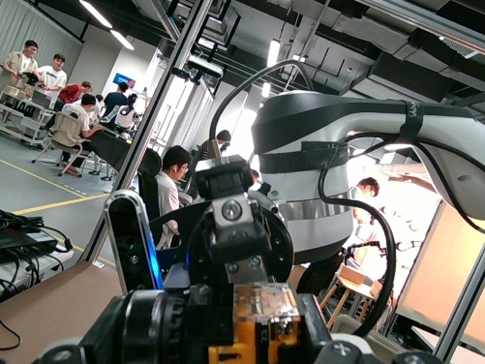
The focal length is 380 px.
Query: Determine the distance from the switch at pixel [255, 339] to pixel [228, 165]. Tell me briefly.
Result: My estimate is 77 millimeters.
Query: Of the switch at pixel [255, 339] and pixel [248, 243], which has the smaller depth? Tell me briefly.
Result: The switch at pixel [255, 339] is nearer.
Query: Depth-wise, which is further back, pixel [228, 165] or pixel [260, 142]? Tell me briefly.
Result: Pixel [260, 142] sits farther back.
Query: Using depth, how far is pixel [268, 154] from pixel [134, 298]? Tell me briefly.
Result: 252 millimeters or so.
